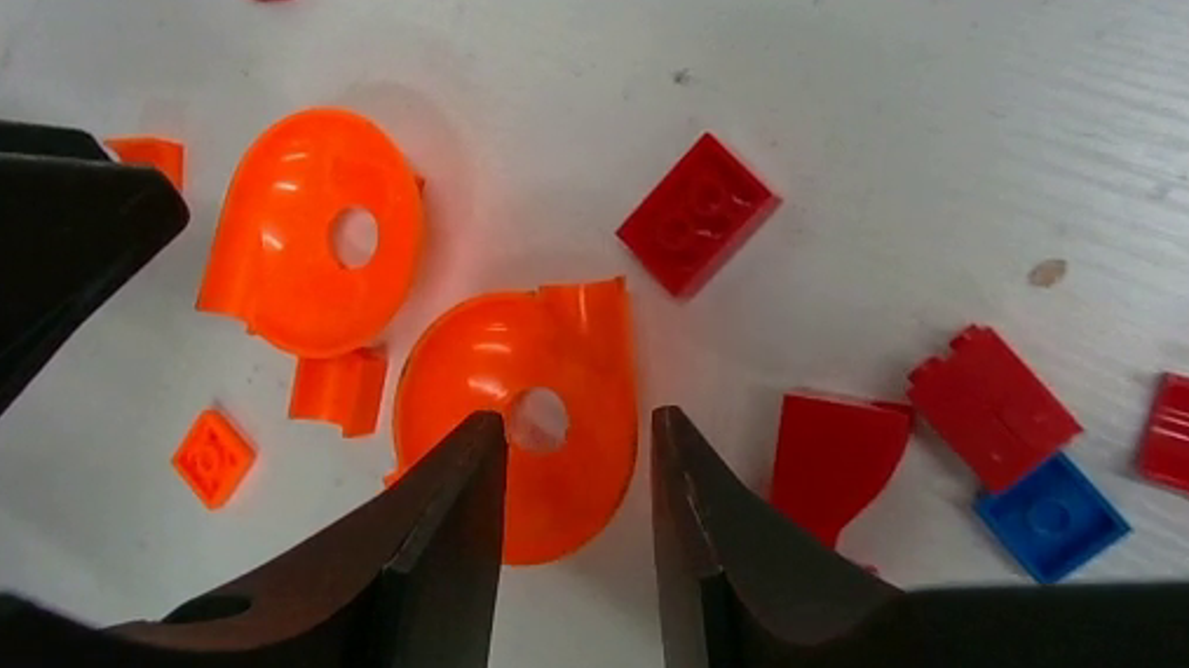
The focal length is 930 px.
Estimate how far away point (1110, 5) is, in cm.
14.2
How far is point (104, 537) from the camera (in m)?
0.222
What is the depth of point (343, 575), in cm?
8.2
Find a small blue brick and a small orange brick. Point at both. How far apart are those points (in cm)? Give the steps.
Small blue brick: at (1056, 523), depth ≈ 13.7 cm
Small orange brick: at (216, 455), depth ≈ 20.3 cm
Difference across the image ≈ 15.3 cm
Depth difference = 20.3 − 13.7 = 6.6 cm
Straight-line distance = √(difference across the image² + depth difference²) = √(15.3² + 6.6²) = 16.7 cm
